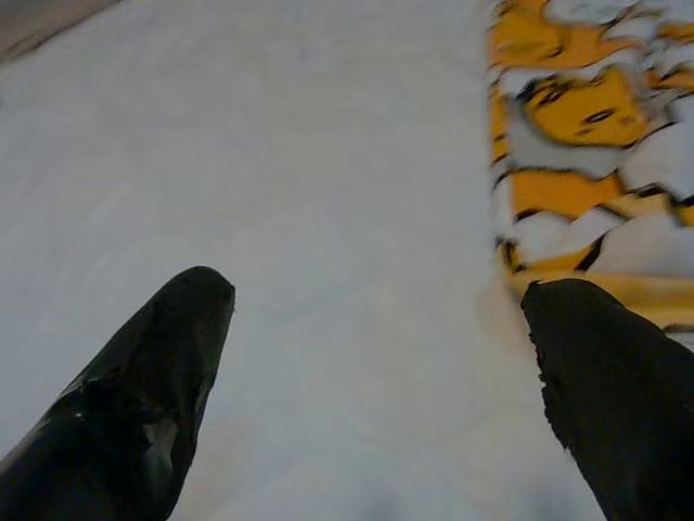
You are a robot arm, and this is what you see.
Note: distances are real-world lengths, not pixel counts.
Q1. distance between point (246, 104) and point (284, 154)? Roughly is fine.
A1. That's roughly 13 centimeters.

Q2. Compute the depth of point (435, 33) in camera coordinates. Roughly is fine.
A2. Roughly 60 centimeters.

Q3. depth of point (389, 99)
Roughly is fine.
A3. 48 centimeters from the camera.

Q4. In terms of depth, which comes first from the camera: point (586, 418) or point (325, 148)?
A4. Point (586, 418) is closest.

Q5. Pick the nearer of point (246, 104) and point (389, 293).
A5. That would be point (389, 293).

Q6. i need the depth for point (284, 154)
Roughly is fine.
A6. 44 centimeters, roughly.

Q7. How long would a straight line from point (325, 148) to point (435, 33) be? Roughly is fine.
A7. Roughly 29 centimeters.

